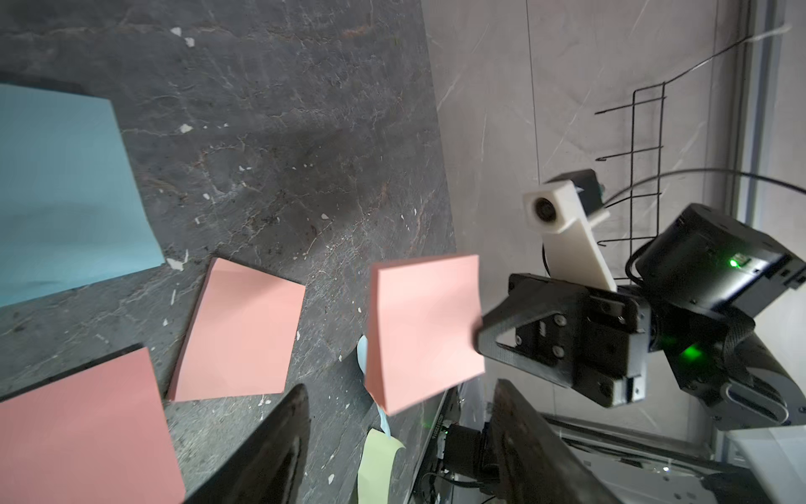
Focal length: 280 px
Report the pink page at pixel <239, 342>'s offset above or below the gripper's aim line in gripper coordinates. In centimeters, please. down: 5
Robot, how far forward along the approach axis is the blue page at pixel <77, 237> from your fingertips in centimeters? 4
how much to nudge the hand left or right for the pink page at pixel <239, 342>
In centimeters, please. left: 11
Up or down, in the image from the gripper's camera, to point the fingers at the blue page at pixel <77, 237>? up
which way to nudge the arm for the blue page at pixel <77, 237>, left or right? left
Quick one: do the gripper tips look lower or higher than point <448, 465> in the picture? higher
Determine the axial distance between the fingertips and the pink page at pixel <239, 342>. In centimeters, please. 7
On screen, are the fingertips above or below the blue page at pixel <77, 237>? below
